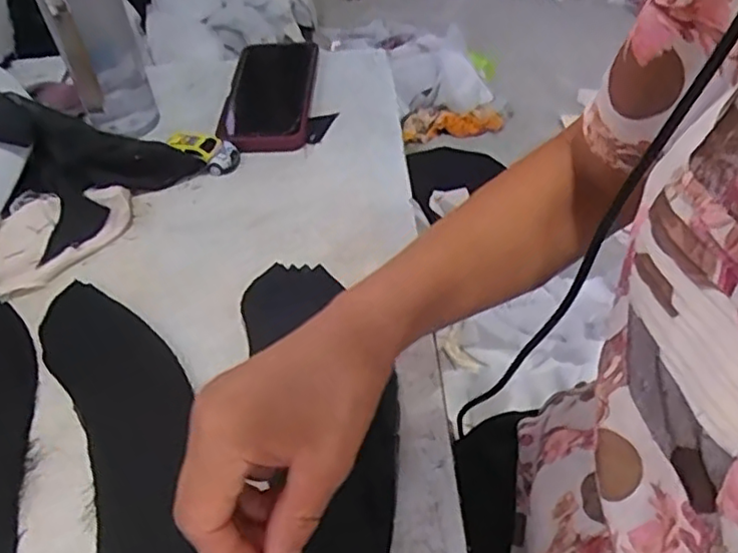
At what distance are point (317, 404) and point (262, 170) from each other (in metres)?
0.328

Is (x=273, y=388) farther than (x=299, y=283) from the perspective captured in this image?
No

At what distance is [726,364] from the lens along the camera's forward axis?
218 millimetres

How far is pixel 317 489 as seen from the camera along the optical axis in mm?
264

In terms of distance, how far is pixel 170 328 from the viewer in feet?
1.439

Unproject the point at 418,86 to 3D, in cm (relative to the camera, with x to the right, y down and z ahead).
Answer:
(9.4, -36.2, 123.9)

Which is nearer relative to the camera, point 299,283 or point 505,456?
point 299,283

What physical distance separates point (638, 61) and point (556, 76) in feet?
4.035

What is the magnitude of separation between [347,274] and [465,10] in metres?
1.307

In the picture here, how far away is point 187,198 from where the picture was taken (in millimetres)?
527

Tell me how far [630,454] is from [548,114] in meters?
1.150

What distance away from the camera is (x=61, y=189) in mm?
516

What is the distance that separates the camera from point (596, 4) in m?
1.565

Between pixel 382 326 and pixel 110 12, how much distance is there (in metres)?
0.411

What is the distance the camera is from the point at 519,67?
1398mm

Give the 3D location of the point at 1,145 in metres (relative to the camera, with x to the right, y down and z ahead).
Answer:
(-0.292, -0.104, 0.511)

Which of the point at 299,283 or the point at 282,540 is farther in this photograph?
the point at 299,283

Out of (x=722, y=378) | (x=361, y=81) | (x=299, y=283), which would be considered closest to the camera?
(x=722, y=378)

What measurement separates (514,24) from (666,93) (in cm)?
132.4

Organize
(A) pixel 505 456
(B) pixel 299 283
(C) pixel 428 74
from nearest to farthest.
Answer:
(B) pixel 299 283
(A) pixel 505 456
(C) pixel 428 74

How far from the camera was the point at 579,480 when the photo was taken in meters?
0.385

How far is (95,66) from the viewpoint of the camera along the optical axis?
0.568 metres

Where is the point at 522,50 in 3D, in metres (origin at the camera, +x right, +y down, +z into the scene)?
(0.342, -0.502, 1.447)
